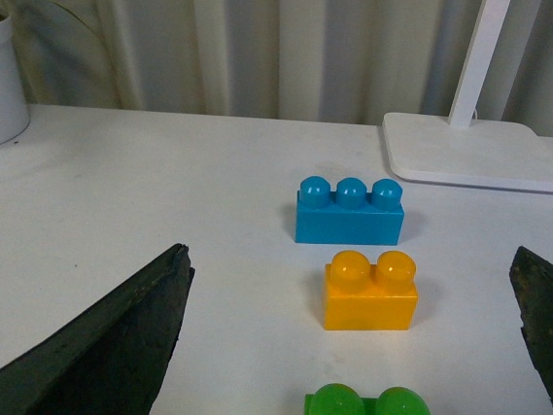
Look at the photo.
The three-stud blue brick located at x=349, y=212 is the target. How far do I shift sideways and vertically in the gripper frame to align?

It's 2.4 centimeters right and 12.2 centimeters down.

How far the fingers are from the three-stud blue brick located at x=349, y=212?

The gap is 24.0 centimeters.

